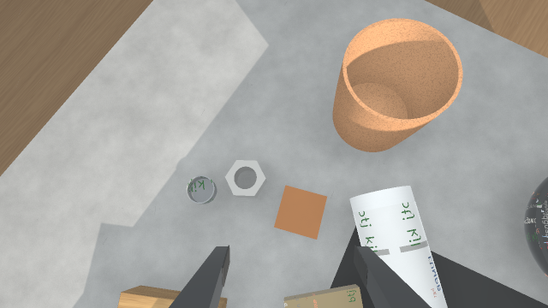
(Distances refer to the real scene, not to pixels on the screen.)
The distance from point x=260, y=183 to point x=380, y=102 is 17.0 centimeters.
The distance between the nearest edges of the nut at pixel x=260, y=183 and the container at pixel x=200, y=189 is 1.5 centimeters.
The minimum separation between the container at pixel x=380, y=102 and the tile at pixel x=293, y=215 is 6.5 centimeters.
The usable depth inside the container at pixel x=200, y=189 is 1.1 centimeters.
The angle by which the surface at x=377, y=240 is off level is 42 degrees.
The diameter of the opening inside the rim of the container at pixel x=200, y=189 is 2.9 centimeters.
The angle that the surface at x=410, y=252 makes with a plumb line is 83 degrees.
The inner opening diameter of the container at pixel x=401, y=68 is 9.1 centimeters.
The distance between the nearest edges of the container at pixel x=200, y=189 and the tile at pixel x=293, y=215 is 7.2 centimeters.
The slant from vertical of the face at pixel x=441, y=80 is 1 degree.
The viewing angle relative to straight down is 15 degrees.
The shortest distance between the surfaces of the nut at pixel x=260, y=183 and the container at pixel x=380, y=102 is 9.7 centimeters.
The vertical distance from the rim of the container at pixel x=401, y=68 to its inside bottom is 10.4 centimeters.
